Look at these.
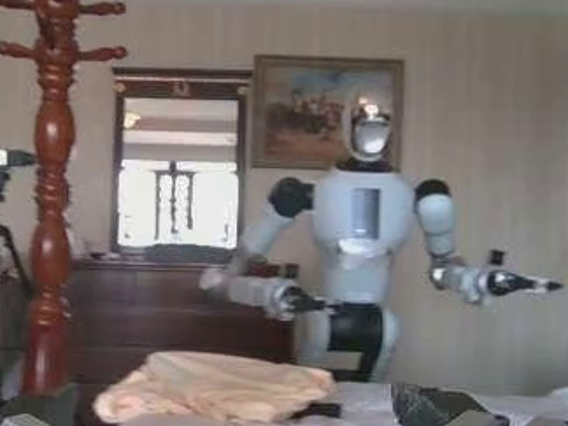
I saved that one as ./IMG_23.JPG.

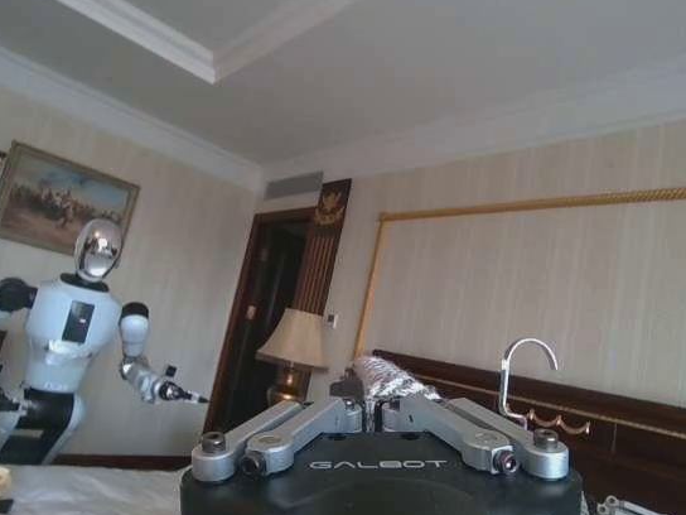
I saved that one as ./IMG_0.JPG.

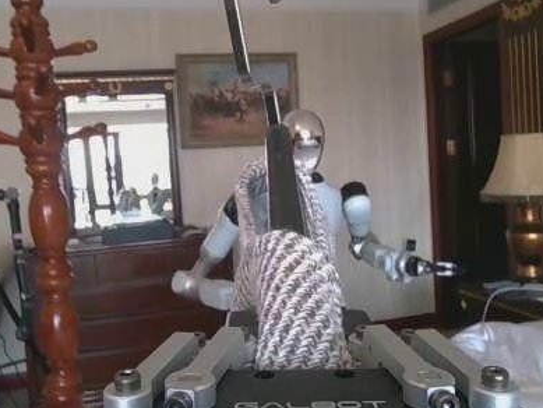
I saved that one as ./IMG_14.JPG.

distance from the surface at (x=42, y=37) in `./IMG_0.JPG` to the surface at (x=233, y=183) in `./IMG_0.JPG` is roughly 1.65 meters
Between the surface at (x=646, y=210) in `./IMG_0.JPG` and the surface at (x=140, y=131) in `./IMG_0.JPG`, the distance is 3.19 meters.
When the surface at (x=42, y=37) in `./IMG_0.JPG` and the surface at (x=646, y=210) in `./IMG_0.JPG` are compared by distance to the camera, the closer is the surface at (x=646, y=210) in `./IMG_0.JPG`.
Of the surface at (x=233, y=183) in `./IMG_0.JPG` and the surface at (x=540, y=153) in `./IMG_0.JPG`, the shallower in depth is the surface at (x=540, y=153) in `./IMG_0.JPG`.
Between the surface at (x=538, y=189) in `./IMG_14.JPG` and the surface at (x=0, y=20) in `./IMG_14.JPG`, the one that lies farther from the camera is the surface at (x=0, y=20) in `./IMG_14.JPG`.
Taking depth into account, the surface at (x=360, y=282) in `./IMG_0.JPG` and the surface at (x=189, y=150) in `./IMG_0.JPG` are 1.80 meters apart.
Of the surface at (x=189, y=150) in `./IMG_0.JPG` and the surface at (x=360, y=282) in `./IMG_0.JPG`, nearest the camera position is the surface at (x=360, y=282) in `./IMG_0.JPG`.
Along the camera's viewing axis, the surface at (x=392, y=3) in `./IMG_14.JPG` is 3.85 meters out.
